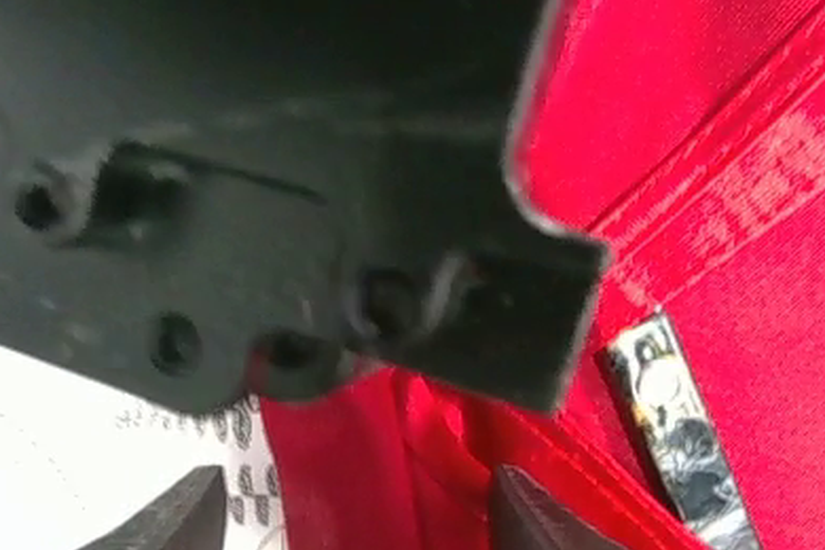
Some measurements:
The approach depth from the fingertips to the red cloth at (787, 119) is about 1.2 inches.
Relative to my fingers, the red cloth is on my right.
